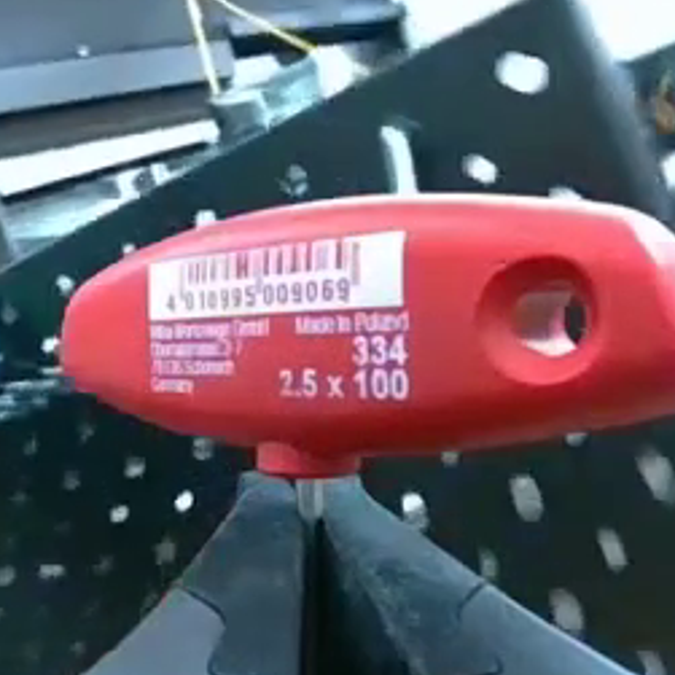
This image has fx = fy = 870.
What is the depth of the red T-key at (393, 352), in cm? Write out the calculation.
Physical size ≈ 2.6 cm
Endpoints: (367, 197), (411, 451)
Apparent size = √((411 − 367)² + (451 − 197)²) = 258 px
Distance = focal length × physical size ÷ apparent size = 870 × 2.6 ÷ 258 = 8.8 cm
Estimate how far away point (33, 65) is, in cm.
361.1
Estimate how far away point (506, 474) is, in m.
0.174
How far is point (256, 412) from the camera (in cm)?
9.2
